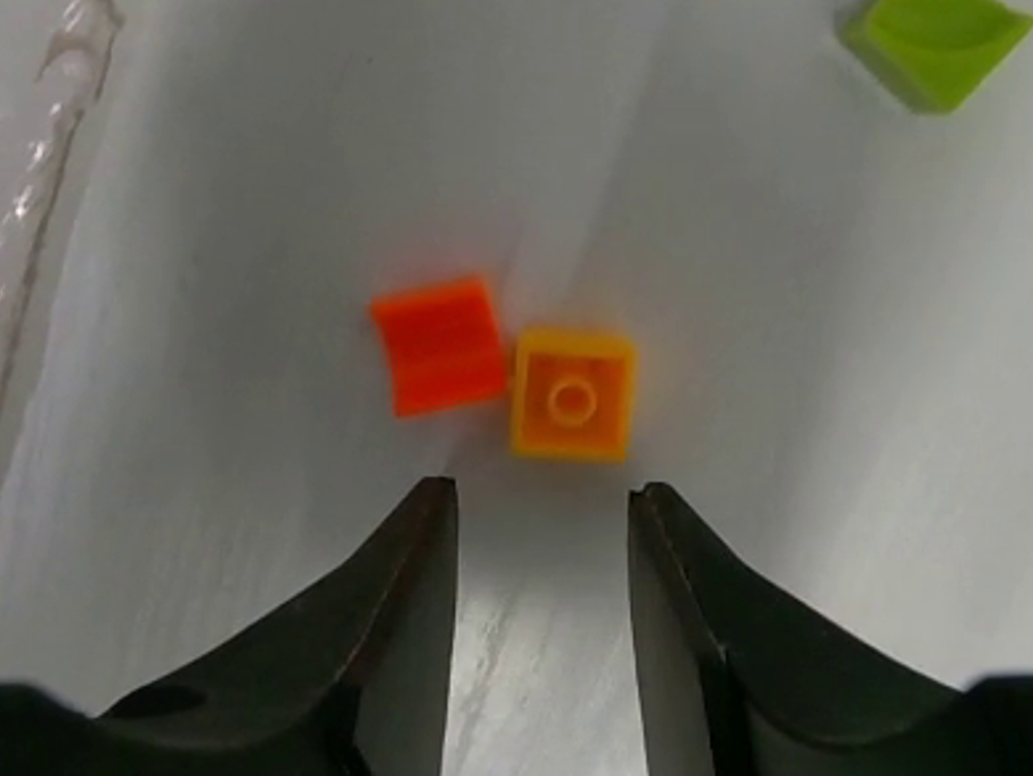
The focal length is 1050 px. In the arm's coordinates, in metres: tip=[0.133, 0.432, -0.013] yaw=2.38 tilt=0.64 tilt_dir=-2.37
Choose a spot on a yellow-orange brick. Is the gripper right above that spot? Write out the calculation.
Yellow-orange brick: at (570, 393)
Going straight down, the gripper lands at: (539, 498)
Gap right in the image ≈ 0.005 m
Gap up in the image ≈ 0.018 m
Image right, in the arm's axes = (cos(yaw), sin(yaw)) = (cos(2.38), sin(2.38)) = (-0.724, 0.690)
Image up, in the arm's axes = (-sin(yaw), cos(yaw)) = (-0.690, -0.724)
Move = gap right * image right + gap up * image up = 0.005 * (-0.724, 0.690) + 0.018 * (-0.690, -0.724) = (-0.016, -0.010) m
Goal = tip + move = (0.133, 0.432) + (-0.016, -0.010) = (0.117, 0.422) m
Distance to move = sqrt((-0.016)^2 + (-0.010)^2) = 0.019 m
Lined up (within 0.02 m)? 0.019 < 0.02, so yes
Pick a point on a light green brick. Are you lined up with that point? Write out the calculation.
Light green brick: at (936, 22)
Going straight down, the gripper lands at: (539, 498)
Gap right in the image ≈ 0.051 m
Gap up in the image ≈ 0.067 m
Image right, in the arm's axes = (cos(yaw), sin(yaw)) = (cos(2.38), sin(2.38)) = (-0.724, 0.690)
Image up, in the arm's axes = (-sin(yaw), cos(yaw)) = (-0.690, -0.724)
Move = gap right * image right + gap up * image up = 0.051 * (-0.724, 0.690) + 0.067 * (-0.690, -0.724) = (-0.083, -0.013) m
Goal = tip + move = (0.133, 0.432) + (-0.083, -0.013) = (0.050, 0.419) m
Distance to move = sqrt((-0.083)^2 + (-0.013)^2) = 0.084 m
Lined up (within 0.02 m)? 0.084 >= 0.02, so no
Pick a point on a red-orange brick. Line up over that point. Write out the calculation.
Red-orange brick: at (435, 345)
Going straight down, the gripper lands at: (539, 498)
Gap right in the image ≈ -0.014 m
Gap up in the image ≈ 0.024 m
Image right, in the arm's axes = (cos(yaw), sin(yaw)) = (cos(2.38), sin(2.38)) = (-0.724, 0.690)
Image up, in the arm's axes = (-sin(yaw), cos(yaw)) = (-0.690, -0.724)
Move = gap right * image right + gap up * image up = -0.014 * (-0.724, 0.690) + 0.024 * (-0.690, -0.724) = (-0.006, -0.027) m
Goal = tip + move = (0.133, 0.432) + (-0.006, -0.027) = (0.127, 0.405) m
Distance to move = sqrt((-0.006)^2 + (-0.027)^2) = 0.028 m
Already lined up (within 0.02 m)? 0.028 >= 0.02, so no
